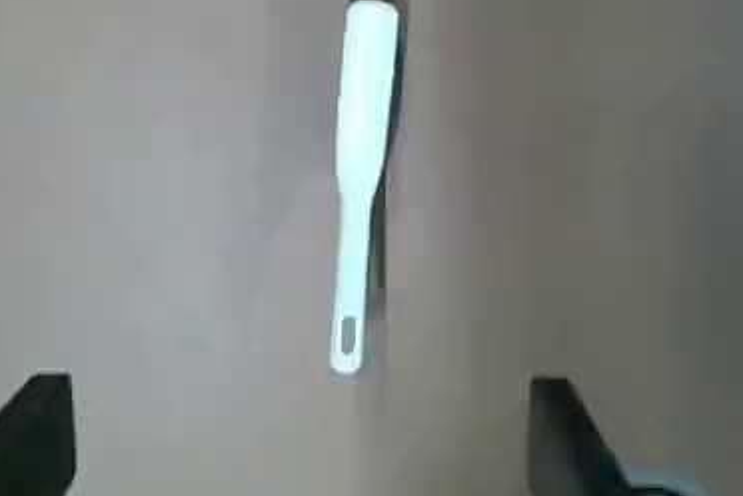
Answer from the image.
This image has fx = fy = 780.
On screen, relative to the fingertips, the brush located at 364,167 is higher.
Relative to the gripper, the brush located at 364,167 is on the right.
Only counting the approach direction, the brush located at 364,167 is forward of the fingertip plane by 42.6 centimeters.
